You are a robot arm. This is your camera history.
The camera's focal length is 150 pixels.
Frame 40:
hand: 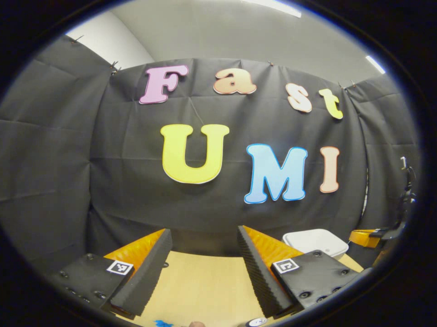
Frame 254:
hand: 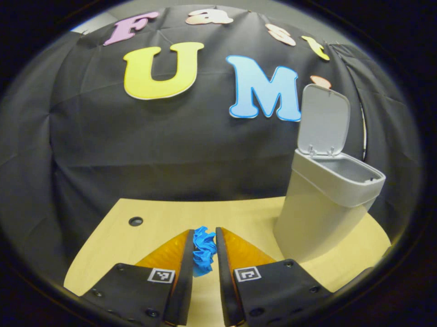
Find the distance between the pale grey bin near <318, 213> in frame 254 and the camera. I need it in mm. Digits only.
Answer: 232
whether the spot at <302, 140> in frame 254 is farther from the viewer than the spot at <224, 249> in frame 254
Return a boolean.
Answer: true
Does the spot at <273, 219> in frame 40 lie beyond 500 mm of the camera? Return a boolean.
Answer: true
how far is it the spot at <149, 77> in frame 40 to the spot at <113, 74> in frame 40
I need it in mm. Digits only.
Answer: 415
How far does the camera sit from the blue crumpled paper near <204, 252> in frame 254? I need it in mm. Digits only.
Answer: 95
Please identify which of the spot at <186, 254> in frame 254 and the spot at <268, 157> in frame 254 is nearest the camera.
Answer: spot at <186, 254> in frame 254
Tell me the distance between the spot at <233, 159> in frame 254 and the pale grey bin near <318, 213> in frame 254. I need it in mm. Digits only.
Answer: 361
